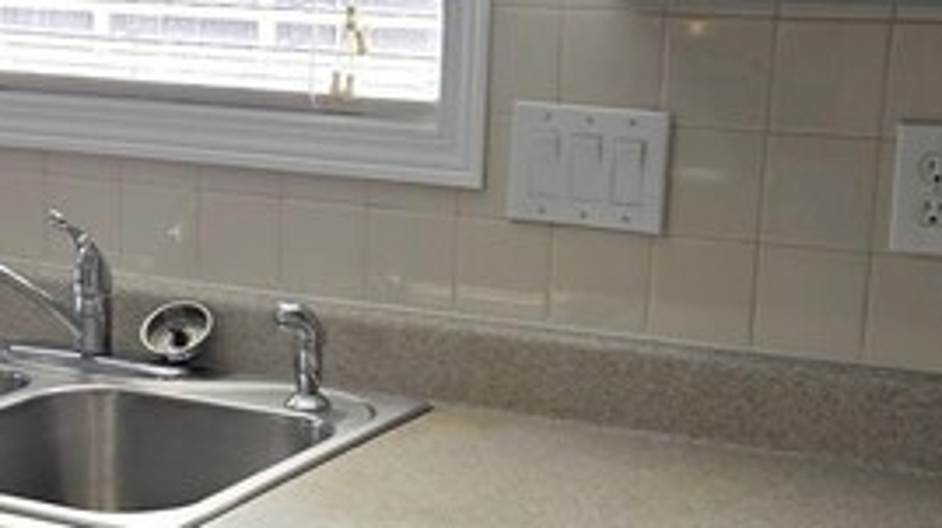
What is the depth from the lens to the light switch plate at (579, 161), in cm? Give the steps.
Edge pixels: (507, 169), (669, 169)
True size across the view ≈ 16.7 cm
Size in pixels = 669 − 507 = 162 px
Focal length ≈ 2010 px
Distance = focal length × true size ÷ size in pixels = 2010 × 16.7 ÷ 162 = 207.2 cm
